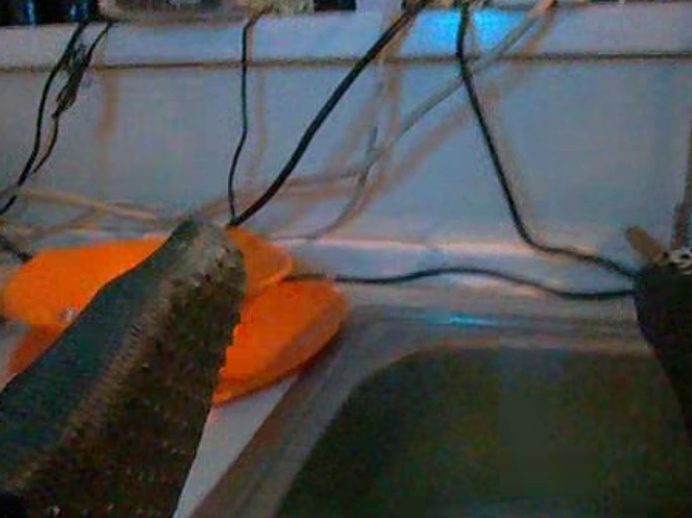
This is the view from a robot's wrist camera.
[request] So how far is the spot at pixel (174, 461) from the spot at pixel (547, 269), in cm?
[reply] It comes to 47.4cm.
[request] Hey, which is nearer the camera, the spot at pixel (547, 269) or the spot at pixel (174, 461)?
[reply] The spot at pixel (174, 461), I think.
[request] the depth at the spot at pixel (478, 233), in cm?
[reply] The spot at pixel (478, 233) sits about 53.2cm away.
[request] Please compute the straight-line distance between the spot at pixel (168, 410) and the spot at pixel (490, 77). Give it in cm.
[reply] About 45.3cm, straight-line.
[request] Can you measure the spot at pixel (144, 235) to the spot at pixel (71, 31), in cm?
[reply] Roughly 19.7cm.
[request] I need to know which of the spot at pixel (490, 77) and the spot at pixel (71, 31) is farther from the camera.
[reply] The spot at pixel (71, 31), I'd say.
